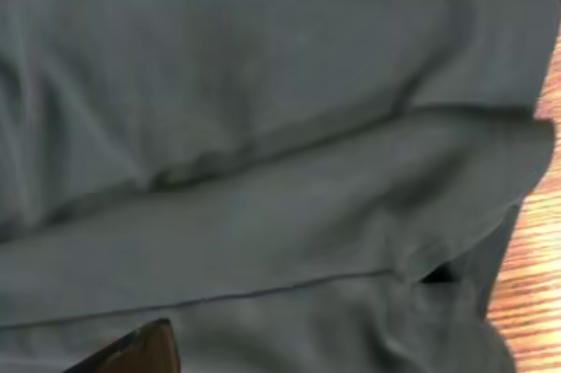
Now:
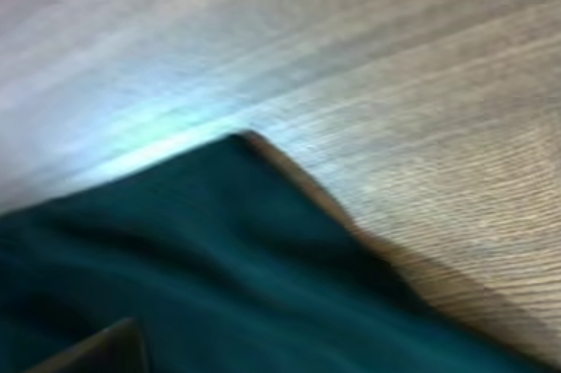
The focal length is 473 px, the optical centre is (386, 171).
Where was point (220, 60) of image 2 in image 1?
out of view
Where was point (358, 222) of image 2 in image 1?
out of view
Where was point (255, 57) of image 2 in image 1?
out of view
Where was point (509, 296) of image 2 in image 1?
out of view
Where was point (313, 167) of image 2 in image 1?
out of view
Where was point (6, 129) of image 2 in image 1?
out of view
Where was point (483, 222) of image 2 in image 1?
out of view
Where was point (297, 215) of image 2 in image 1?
out of view
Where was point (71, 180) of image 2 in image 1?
out of view
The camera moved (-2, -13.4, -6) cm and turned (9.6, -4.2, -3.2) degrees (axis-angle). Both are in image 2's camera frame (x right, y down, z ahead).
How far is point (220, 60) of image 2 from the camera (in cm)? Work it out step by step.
Match in image 1: out of view, so can't triangulate
Depth ~ 24.0 cm
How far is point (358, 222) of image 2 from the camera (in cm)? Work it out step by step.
Match in image 1: out of view, so can't triangulate
Depth ~ 23.1 cm
